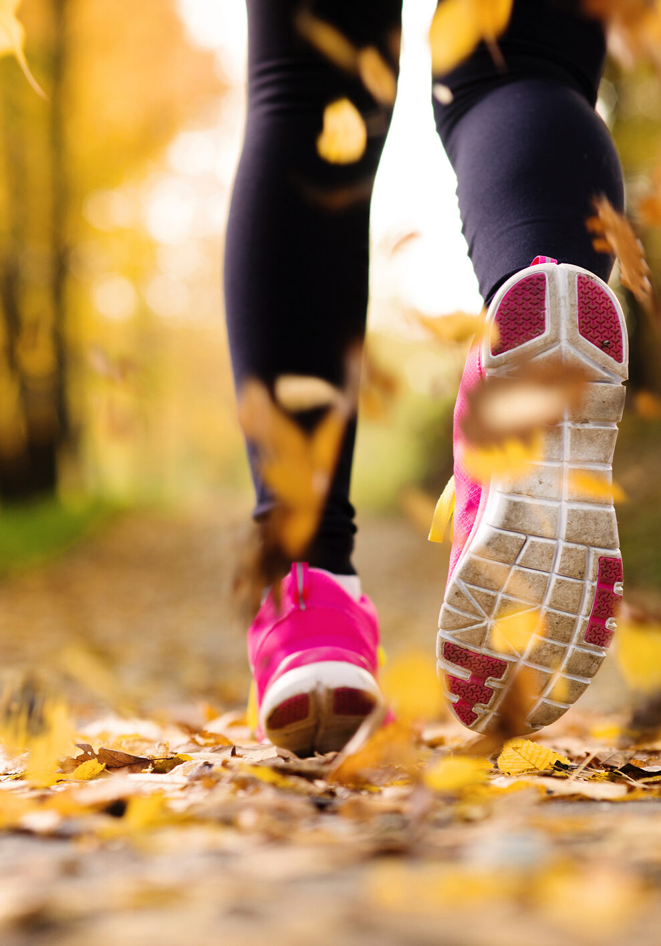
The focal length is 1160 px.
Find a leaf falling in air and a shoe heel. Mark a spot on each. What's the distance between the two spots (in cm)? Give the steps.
Leaf falling in air: pixel (293, 463), depth ≈ 59.2 cm
Shoe heel: pixel (318, 706), depth ≈ 62.1 cm
Gap in the image plane ≈ 13.1 cm
Depth gap = 62.1 - 59.2 = 2.9 cm
Total distance = √(gap in the image plane² + depth gap²) = √(13.1² + 2.9²) = 13.4 cm
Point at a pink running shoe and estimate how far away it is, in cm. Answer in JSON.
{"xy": [539, 510], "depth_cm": 58.2}
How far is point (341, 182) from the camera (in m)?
0.686
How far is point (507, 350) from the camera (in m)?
0.583
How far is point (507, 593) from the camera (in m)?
0.584
